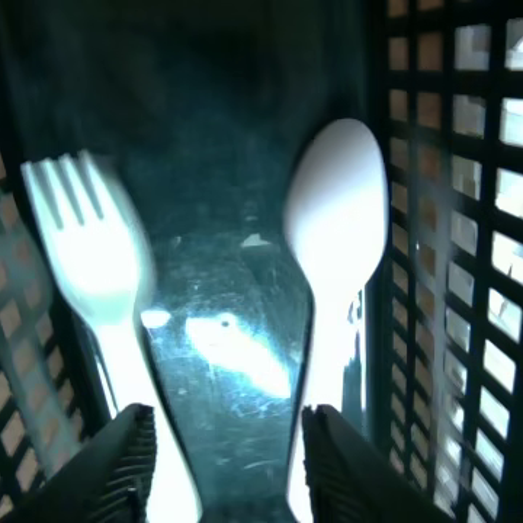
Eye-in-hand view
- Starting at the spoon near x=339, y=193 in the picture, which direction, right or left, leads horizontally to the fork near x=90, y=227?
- left
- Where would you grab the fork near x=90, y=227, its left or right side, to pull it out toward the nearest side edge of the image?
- left
